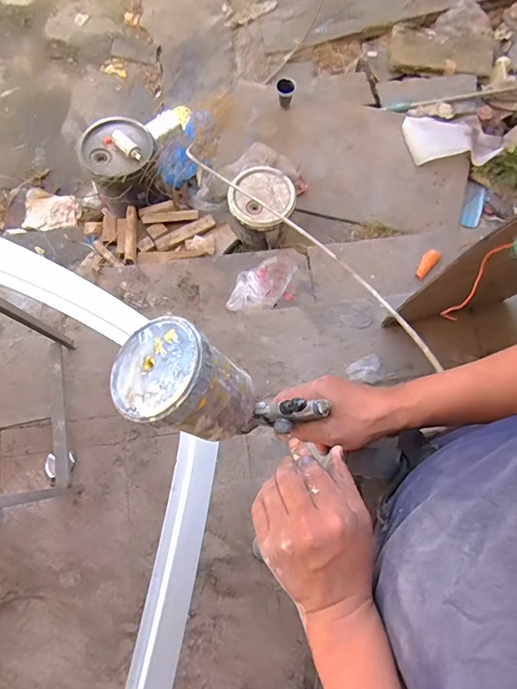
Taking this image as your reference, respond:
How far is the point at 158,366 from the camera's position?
0.360 m

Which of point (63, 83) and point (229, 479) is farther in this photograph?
point (63, 83)

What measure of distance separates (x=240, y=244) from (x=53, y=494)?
119.3cm

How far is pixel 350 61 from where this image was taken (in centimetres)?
219.6

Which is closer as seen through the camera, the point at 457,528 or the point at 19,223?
the point at 457,528

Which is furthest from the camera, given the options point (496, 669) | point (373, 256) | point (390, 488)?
point (373, 256)

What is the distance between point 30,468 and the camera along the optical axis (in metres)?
1.365

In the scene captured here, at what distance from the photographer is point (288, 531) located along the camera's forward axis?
0.364 metres

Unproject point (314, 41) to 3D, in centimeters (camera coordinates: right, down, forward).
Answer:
(29.6, -160.1, 222.7)

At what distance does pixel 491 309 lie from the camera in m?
1.518

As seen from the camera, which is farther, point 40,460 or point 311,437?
point 40,460

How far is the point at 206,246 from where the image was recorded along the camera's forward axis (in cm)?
186.9

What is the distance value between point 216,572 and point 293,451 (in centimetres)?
107.2

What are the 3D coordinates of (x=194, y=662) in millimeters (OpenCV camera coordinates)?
(-188, 941, 1245)

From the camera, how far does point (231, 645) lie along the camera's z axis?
4.093 feet

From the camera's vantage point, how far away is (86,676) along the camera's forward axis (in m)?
1.225

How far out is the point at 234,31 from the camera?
236.2cm

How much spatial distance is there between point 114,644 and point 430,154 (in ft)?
7.268

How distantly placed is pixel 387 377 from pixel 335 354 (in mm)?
192

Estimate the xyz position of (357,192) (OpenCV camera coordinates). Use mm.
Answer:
(441, -677, 1873)

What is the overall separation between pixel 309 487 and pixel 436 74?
7.648ft

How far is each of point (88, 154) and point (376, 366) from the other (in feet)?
4.778

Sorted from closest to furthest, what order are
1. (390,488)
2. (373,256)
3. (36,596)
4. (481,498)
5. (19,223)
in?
(481,498) < (390,488) < (36,596) < (373,256) < (19,223)
